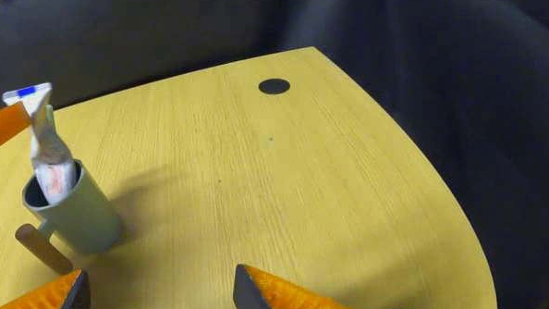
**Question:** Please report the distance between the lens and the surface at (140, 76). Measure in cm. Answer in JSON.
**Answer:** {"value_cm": 57.4}

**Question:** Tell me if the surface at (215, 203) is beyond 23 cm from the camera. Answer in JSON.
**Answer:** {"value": true}

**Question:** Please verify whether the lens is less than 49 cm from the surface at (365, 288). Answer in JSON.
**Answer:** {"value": true}

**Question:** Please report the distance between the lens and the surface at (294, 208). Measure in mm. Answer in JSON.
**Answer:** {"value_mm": 306}

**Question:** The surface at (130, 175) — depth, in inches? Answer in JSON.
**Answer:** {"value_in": 14.2}

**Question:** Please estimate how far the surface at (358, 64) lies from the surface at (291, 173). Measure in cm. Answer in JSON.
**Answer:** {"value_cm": 51.2}

